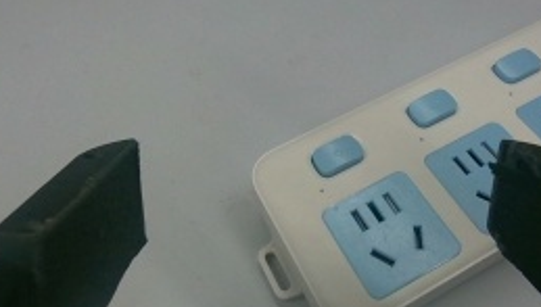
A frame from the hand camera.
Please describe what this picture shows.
The picture shows a white power strip with blue sockets and blue switches resting on a plain grey surface, with two dark gripper fingers at the sides of the view.
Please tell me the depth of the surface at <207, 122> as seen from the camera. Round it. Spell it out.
Twenty-one centimetres.
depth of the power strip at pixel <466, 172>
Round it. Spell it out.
Sixteen centimetres.
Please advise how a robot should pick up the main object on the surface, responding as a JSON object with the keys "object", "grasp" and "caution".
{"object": "power strip", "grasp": "Close the fingers across the narrower width of the casing, holding it by its long sides.", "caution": "Avoid pressing the switches or inserting the fingertips into the socket slots."}
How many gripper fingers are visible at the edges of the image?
Two gripper fingers.
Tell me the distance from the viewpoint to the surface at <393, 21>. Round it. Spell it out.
Twenty-four centimetres.
